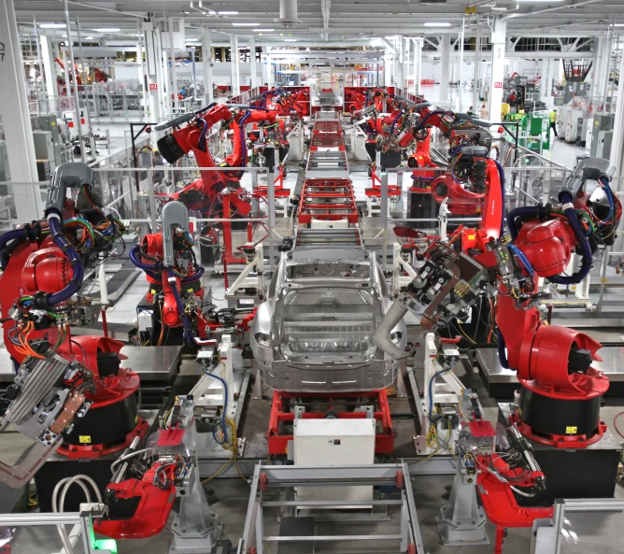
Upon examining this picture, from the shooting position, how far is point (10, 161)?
9466 millimetres

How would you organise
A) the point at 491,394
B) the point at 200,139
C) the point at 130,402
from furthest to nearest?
the point at 200,139 > the point at 491,394 > the point at 130,402

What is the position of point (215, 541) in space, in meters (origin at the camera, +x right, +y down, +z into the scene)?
(-0.69, 1.89, 4.76)

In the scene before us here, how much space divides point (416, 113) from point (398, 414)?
8147mm

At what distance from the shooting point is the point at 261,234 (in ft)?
41.8

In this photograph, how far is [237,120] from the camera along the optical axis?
37.5ft

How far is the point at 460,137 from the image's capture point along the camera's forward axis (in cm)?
1041

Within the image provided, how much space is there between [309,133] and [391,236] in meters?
12.5

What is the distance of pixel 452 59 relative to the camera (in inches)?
1395

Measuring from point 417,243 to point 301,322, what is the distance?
14.6 feet

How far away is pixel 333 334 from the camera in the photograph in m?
6.16

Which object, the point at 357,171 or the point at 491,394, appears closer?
the point at 491,394

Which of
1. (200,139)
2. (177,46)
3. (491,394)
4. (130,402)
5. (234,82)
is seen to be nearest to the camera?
(130,402)

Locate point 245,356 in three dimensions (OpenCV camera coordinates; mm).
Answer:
(-763, 907, 7620)

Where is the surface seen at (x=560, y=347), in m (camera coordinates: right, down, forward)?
(1.94, 0.55, 5.22)

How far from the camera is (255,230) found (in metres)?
13.0

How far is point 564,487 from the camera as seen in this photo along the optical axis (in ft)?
17.4

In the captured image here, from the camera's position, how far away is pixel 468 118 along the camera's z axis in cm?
1063

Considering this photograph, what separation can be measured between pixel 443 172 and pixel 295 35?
16786 millimetres

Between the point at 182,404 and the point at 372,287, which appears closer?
the point at 182,404

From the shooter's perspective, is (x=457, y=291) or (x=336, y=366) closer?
(x=457, y=291)

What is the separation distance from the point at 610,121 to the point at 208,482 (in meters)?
15.7

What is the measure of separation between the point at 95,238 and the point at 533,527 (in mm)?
3810
